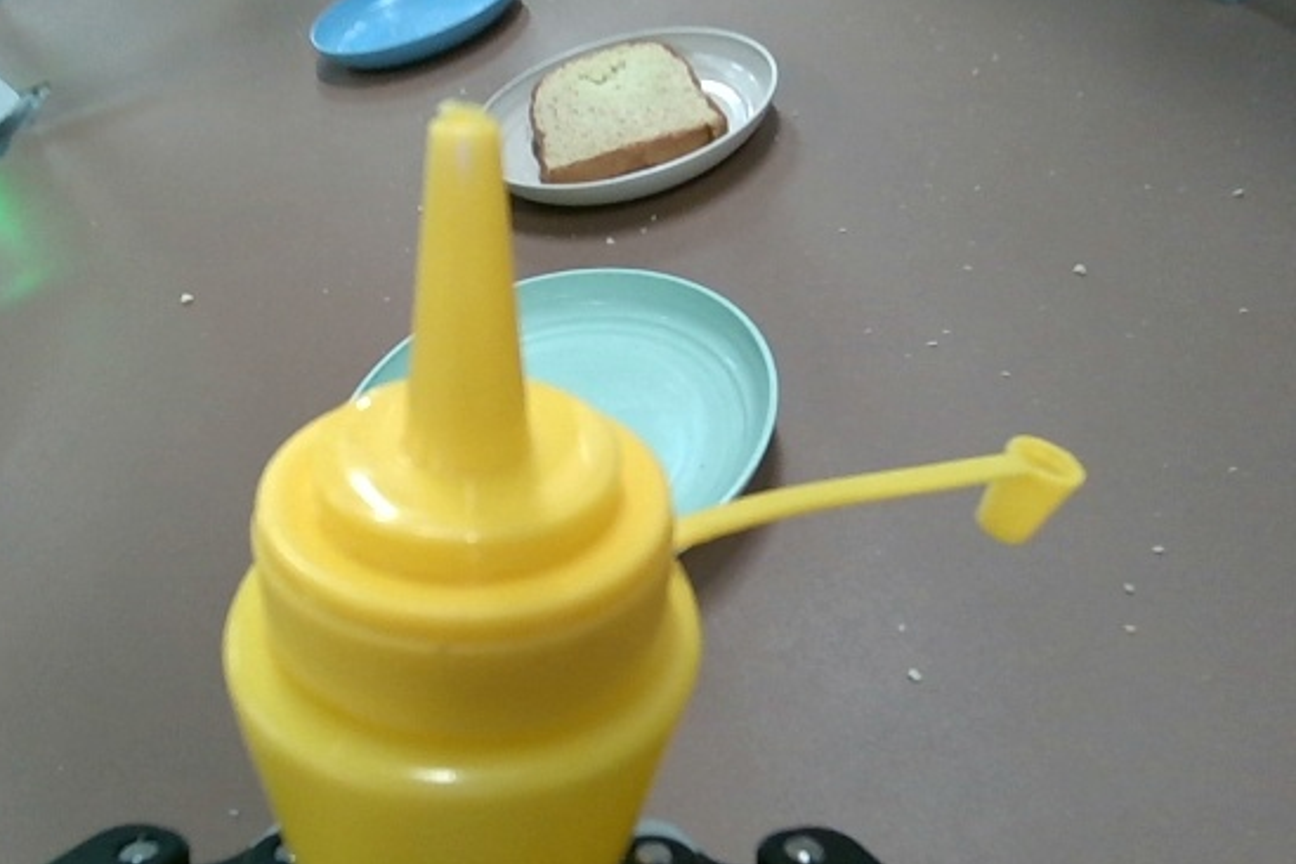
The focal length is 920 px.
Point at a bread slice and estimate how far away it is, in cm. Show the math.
Location: (622, 107)
Opposite edges: (531, 135), (699, 87)
Size in the image = √((699 − 531)² + (135 − 87)²) = 175 px
Real size ≈ 10.9 cm
Depth = focal length × real size ÷ size in the image = 920 × 10.9 ÷ 175 = 57.3 cm
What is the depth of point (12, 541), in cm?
47.0
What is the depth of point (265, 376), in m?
0.51
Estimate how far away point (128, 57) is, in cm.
101.5
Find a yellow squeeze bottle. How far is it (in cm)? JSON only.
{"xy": [463, 619], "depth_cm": 7.7}
